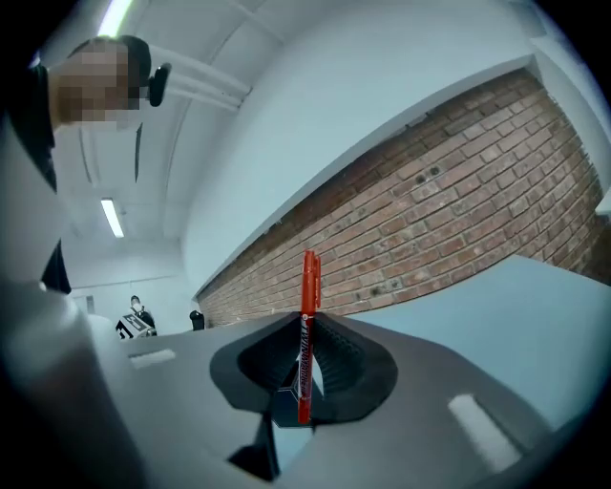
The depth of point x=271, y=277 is 100.7 centimeters.
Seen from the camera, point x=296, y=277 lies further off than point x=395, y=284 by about 33.1 centimeters.
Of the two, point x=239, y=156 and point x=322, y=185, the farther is point x=239, y=156.
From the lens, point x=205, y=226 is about 151.1 centimeters away.
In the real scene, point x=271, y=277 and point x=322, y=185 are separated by 70.4 centimeters, point to point.
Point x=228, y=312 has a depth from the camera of 166.0 centimeters.
